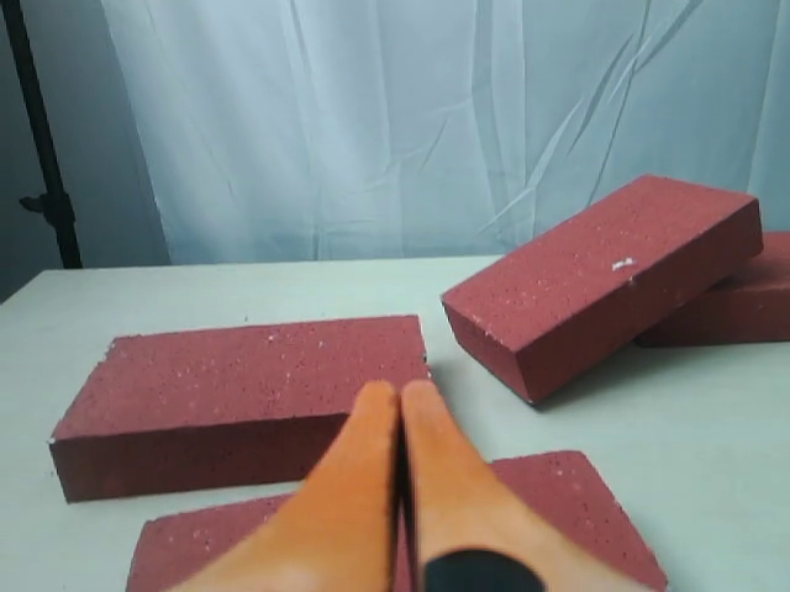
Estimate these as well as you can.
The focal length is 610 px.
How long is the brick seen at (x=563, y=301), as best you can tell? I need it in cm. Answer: 24.8 cm
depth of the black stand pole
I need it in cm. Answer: 76.5 cm
